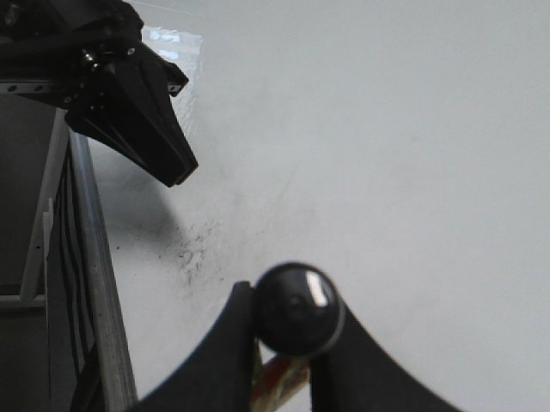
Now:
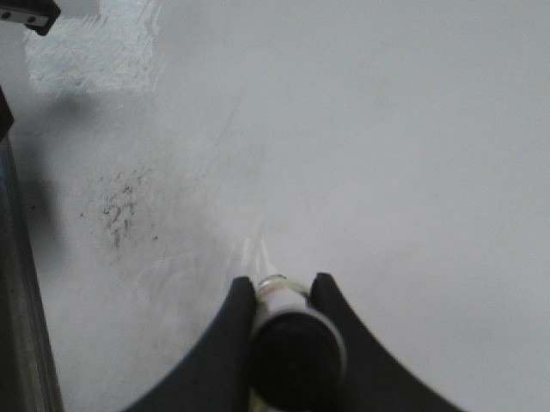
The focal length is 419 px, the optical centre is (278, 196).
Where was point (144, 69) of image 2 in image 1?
[216, 142]
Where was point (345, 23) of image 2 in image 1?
[383, 120]
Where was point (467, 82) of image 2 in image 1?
[478, 174]
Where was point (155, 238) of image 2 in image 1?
[222, 279]
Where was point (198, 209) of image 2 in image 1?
[258, 258]
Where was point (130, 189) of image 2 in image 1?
[201, 238]
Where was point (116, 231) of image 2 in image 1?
[189, 271]
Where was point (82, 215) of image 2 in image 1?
[160, 256]
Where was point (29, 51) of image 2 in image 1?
hidden
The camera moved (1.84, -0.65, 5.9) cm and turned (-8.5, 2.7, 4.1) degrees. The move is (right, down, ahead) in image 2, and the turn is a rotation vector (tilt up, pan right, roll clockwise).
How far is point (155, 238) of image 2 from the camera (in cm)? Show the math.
In image 1: (222, 279)
Lens distortion: small
Corrected for the turn = (222, 279) rotated by (8.5, -2.7, -4.1) degrees = (207, 221)
Shift in x = 207 - 155 = 52 px
Pixels from centre = 207 - 278 = -71 px
Depth = (focal length * move right - pixels from centre * move ahead) / shift = (419 * 1.84 - (-71) * 5.9) / 52 = (770.96 - (-418.9)) / 52 = 1189.86 / 52 = 22.9 cm
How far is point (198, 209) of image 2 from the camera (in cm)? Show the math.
In image 1: (258, 258)
Lens distortion: small
Corrected for the turn = (258, 258) rotated by (8.5, -2.7, -4.1) degrees = (241, 197)
Shift in x = 241 - 198 = 43 px
Pixels from centre = 241 - 278 = -37 px
Depth = (focal length * move right - pixels from centre * move ahead) / shift = (419 * 1.84 - (-37) * 5.9) / 43 = (770.96 - (-218.3)) / 43 = 989.26 / 43 = 23.0 cm
